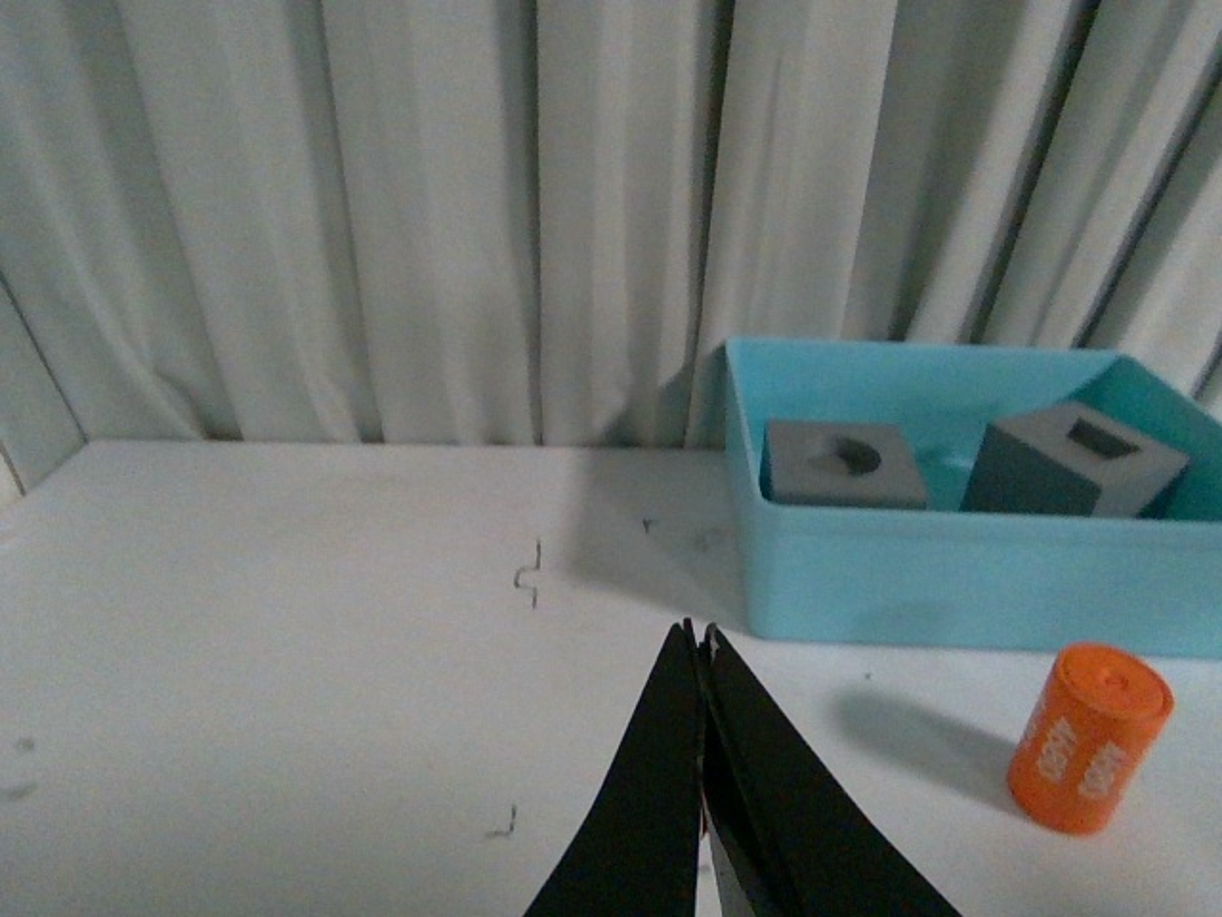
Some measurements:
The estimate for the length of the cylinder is 0.092 m.
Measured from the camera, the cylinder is 0.324 m away.
